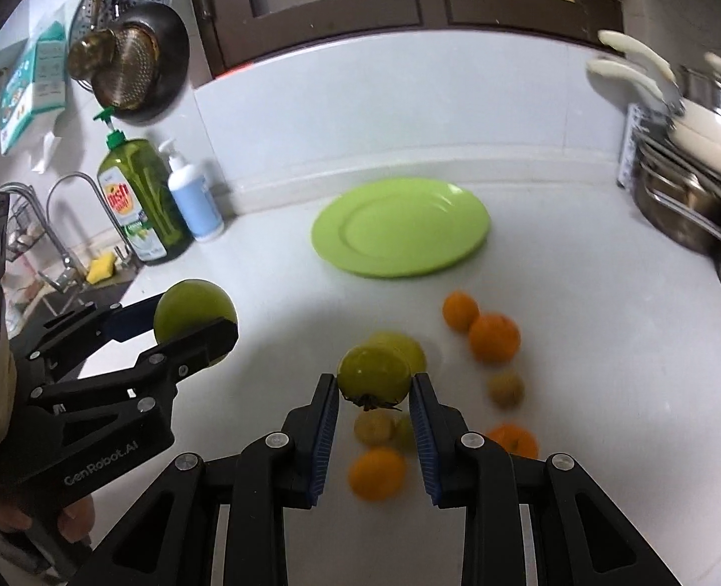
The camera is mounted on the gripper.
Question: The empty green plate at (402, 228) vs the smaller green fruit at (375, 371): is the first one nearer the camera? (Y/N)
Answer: N

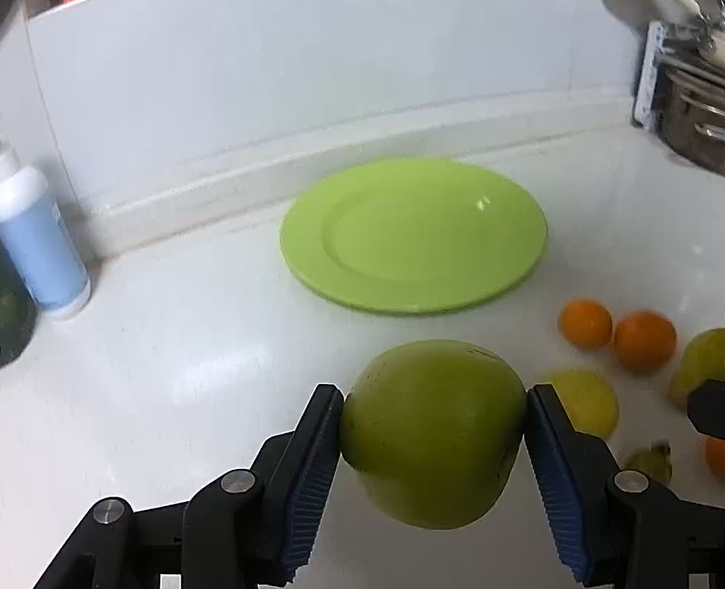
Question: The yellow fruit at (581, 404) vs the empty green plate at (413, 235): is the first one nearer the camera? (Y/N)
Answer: Y

